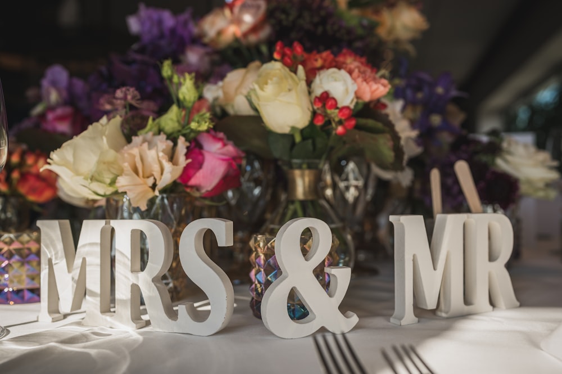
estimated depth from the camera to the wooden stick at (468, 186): 87.0 centimeters.
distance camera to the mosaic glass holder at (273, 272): 73.5 centimeters.
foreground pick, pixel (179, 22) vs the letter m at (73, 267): The letter m at (73, 267).
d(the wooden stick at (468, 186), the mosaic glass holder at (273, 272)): 28.8 centimeters.
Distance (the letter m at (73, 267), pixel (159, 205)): 12.0 centimeters.
